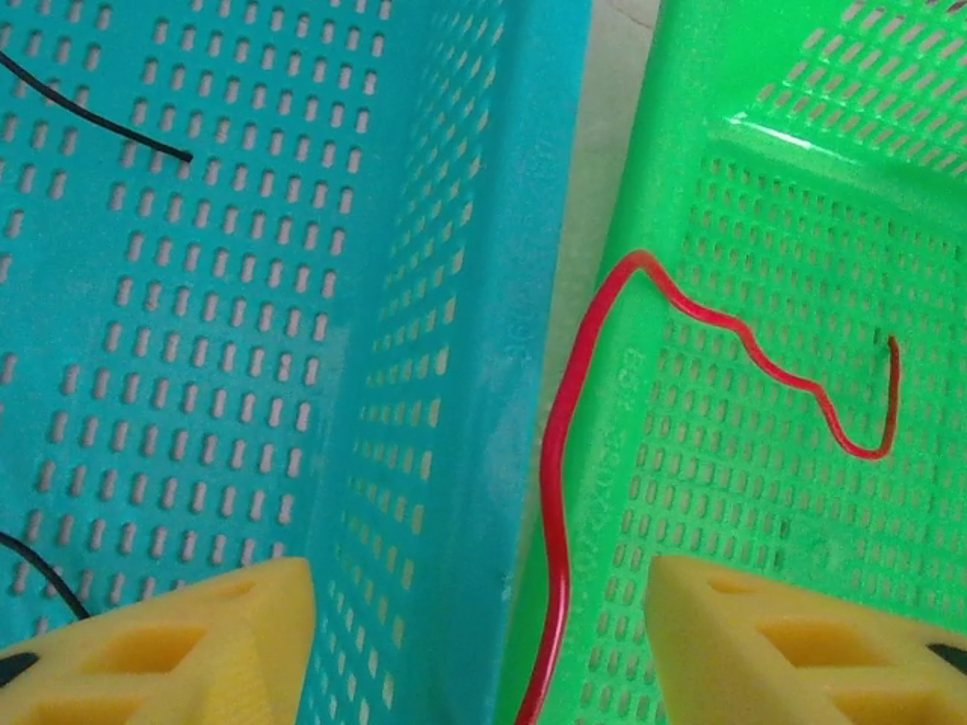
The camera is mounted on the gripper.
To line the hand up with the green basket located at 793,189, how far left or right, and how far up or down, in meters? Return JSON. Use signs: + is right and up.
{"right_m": 0.126, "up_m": 0.032}

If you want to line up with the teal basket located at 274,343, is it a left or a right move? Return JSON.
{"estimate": "left"}

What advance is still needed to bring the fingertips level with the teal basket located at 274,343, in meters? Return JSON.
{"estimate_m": 0.110}

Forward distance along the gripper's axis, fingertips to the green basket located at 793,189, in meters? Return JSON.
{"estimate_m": 0.172}

